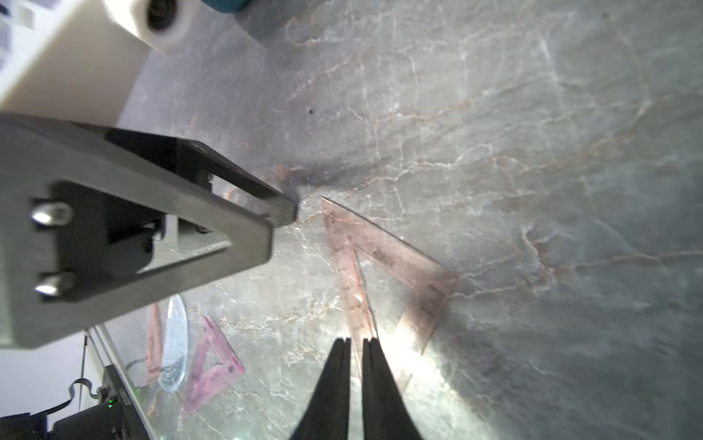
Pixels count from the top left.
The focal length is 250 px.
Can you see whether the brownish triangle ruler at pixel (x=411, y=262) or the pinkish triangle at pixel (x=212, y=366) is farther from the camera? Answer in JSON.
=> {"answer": "pinkish triangle"}
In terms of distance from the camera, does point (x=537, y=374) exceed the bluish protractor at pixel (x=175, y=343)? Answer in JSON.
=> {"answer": false}
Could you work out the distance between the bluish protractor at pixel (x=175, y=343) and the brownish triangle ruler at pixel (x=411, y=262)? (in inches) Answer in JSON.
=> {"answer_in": 11.3}
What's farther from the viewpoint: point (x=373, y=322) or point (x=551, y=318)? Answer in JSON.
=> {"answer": "point (x=373, y=322)"}
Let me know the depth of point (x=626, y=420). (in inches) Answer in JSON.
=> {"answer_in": 3.1}
